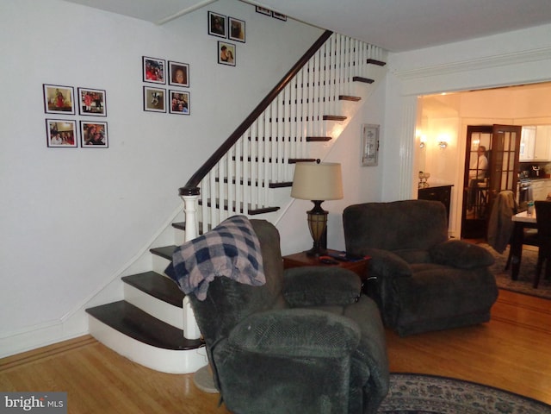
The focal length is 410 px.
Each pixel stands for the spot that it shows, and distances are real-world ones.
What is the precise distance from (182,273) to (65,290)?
1.64m

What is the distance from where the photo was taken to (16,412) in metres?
2.23

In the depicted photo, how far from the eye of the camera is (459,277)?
3219mm

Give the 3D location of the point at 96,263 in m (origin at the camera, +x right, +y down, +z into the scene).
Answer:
(-1.39, 0.44, 3.23)

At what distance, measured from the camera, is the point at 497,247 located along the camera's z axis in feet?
17.4

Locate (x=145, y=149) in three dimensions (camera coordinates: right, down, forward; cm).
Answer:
(-106, -47, 338)

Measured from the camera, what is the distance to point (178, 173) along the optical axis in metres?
3.64

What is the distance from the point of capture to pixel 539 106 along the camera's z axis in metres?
6.77

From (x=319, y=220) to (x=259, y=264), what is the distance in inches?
48.2

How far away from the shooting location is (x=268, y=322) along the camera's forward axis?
1915 millimetres

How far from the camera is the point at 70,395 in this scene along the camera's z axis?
239 cm

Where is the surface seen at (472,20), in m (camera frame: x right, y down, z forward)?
(1.51, -1.43, 3.19)

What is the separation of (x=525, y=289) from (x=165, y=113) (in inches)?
154

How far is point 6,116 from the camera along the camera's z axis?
106 inches

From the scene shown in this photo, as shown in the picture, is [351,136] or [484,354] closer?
[484,354]

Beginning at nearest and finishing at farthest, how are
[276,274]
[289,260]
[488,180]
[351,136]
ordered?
[276,274] → [289,260] → [351,136] → [488,180]

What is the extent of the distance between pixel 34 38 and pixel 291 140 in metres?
1.94

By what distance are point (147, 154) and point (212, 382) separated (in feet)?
6.11

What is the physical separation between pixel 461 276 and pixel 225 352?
212cm

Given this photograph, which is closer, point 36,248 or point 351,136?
point 36,248

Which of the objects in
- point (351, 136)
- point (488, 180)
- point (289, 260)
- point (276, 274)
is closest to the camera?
point (276, 274)

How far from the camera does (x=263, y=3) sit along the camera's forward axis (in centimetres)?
284

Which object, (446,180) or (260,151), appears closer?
(260,151)
